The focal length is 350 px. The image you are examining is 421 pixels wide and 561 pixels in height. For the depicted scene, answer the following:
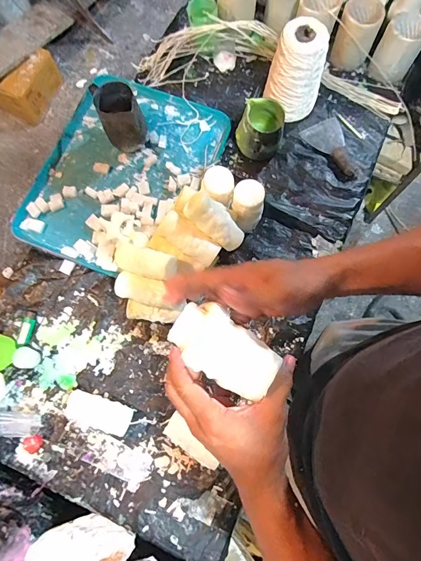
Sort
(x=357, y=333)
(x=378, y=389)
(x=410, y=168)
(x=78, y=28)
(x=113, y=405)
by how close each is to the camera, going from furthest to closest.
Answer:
(x=78, y=28), (x=410, y=168), (x=113, y=405), (x=357, y=333), (x=378, y=389)

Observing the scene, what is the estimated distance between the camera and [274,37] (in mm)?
826

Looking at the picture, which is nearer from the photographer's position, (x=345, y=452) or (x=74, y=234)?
(x=345, y=452)

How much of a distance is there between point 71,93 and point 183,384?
79.08 inches

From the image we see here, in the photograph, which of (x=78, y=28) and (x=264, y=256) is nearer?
(x=264, y=256)

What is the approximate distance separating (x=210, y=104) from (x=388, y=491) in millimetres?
839

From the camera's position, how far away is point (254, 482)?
342 mm

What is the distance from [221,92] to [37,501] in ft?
3.155

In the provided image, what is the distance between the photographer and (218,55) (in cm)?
87.4

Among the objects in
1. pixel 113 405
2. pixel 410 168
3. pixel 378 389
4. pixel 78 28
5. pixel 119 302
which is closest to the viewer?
pixel 378 389

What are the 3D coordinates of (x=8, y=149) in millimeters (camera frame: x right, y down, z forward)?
(-1032, -669, 1805)

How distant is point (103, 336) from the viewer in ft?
2.318

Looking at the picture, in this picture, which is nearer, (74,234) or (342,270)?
(342,270)

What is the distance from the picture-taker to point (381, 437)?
0.273 m

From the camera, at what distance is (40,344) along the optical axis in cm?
70.2

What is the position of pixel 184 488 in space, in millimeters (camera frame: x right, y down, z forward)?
(-46, 371, 630)

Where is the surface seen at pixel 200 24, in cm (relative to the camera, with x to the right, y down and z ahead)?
(-2.3, -58.5, 80.8)

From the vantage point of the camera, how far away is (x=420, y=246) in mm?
359

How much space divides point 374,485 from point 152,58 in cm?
96.2

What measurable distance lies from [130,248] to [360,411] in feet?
1.621

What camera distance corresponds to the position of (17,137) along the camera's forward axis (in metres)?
1.827

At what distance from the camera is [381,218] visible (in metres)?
1.546

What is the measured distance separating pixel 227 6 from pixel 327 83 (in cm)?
29.8
